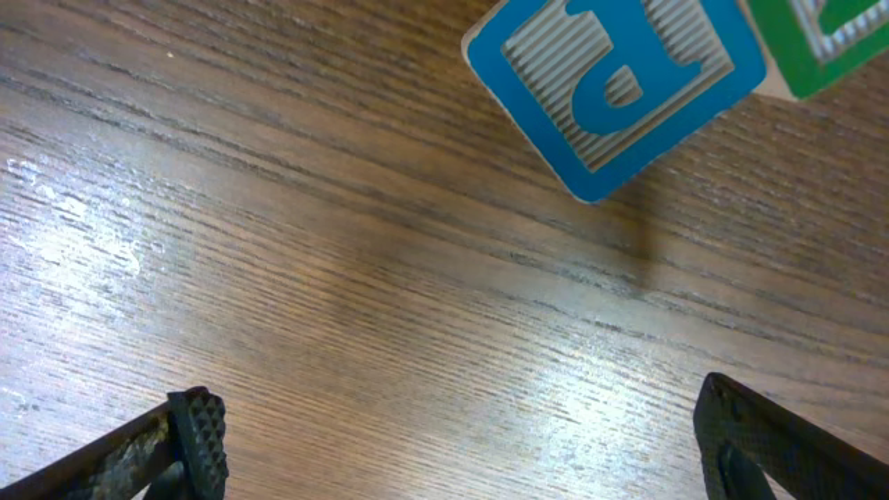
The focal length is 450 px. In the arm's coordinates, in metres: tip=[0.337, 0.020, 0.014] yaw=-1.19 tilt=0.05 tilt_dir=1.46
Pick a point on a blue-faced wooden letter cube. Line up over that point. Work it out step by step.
Blue-faced wooden letter cube: at (609, 74)
Going straight down, the gripper lands at: (446, 342)
Offset right in the image ≈ 0.022 m
Offset up in the image ≈ 0.066 m
Image right, in the arm's axes = (cos(yaw), sin(yaw)) = (cos(-1.19), sin(-1.19)) = (0.372, -0.928)
Image up, in the arm's axes = (-sin(yaw), cos(yaw)) = (0.928, 0.372)
Move = offset right * image right + offset up * image up = 0.022 * (0.372, -0.928) + 0.066 * (0.928, 0.372) = (0.069, 0.004) m
New position = tip + move = (0.337, 0.020) + (0.069, 0.004) = (0.406, 0.024) m
Distance to move = sqrt(0.069^2 + 0.004^2) = 0.069 m
Lined up already (within 0.02 m)? 0.069 >= 0.02, so no
